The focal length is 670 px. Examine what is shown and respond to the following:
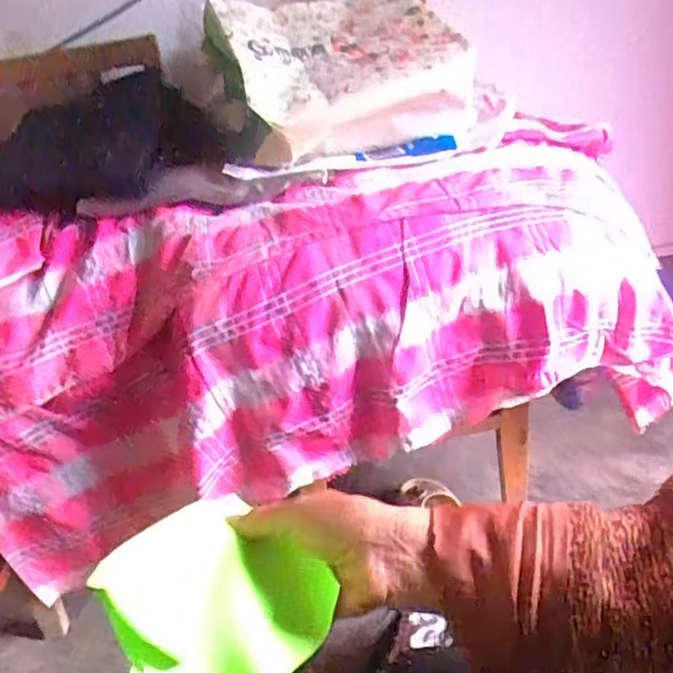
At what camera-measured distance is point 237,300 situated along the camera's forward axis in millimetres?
811

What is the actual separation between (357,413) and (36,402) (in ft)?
1.38

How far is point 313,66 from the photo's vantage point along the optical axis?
3.057 ft

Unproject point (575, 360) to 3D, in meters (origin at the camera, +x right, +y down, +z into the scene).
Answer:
(0.312, 0.032, 0.873)

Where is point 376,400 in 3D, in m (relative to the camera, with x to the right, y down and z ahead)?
(0.051, 0.082, 0.856)

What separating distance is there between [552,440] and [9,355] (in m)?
0.93

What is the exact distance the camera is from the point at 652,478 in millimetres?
1261

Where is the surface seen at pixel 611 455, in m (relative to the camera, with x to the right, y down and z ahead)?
(0.521, 0.225, 1.268)

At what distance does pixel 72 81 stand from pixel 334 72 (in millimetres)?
472

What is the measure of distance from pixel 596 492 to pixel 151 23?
112.8 centimetres

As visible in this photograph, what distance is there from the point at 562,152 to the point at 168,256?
0.59 meters

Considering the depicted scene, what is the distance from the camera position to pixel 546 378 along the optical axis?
84.0 centimetres

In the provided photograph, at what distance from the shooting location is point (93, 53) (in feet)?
3.51

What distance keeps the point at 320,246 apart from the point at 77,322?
33.5 centimetres

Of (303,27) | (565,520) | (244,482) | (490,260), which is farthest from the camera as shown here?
(303,27)

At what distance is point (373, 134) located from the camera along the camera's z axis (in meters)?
0.93

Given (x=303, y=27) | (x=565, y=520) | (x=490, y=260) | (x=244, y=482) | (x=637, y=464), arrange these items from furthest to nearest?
(x=637, y=464) > (x=303, y=27) > (x=244, y=482) > (x=490, y=260) > (x=565, y=520)

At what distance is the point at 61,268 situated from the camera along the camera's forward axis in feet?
2.87

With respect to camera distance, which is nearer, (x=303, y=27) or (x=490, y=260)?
(x=490, y=260)

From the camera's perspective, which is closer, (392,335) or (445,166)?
(392,335)

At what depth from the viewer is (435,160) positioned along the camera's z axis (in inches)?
36.36

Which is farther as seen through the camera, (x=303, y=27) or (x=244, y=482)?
(x=303, y=27)

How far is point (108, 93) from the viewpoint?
3.645 ft
